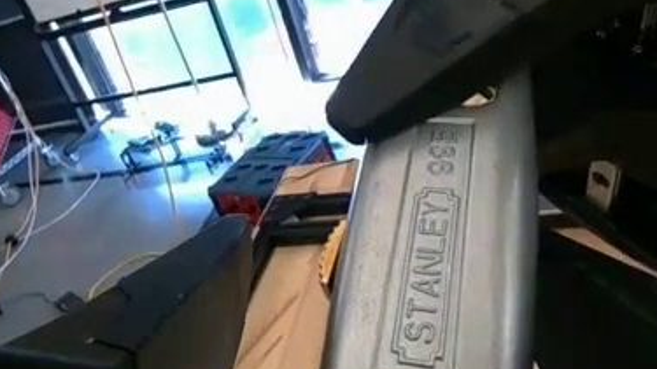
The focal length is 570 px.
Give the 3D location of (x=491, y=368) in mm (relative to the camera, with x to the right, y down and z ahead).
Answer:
(21, 24, 74)

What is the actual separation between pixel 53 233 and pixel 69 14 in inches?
50.62

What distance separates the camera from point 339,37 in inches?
131.22

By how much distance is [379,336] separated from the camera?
3.09 inches

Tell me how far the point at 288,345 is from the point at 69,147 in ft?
12.31

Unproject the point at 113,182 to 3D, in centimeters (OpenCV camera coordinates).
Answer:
(-131.4, -1.2, 344.5)

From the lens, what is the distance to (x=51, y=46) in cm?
351.8

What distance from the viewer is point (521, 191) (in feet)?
0.29

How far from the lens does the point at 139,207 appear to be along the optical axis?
3.05 m

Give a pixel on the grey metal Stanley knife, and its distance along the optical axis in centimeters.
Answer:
(435,289), 8.1 centimeters

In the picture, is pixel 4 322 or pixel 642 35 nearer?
pixel 642 35

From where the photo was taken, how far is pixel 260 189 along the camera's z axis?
2.44 m

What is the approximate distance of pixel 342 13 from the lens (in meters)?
3.24

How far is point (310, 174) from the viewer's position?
0.81 meters

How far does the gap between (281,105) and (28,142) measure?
175.5 centimetres

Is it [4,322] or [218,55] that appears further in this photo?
[218,55]

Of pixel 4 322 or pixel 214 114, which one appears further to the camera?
pixel 214 114

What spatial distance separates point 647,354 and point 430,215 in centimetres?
3.3
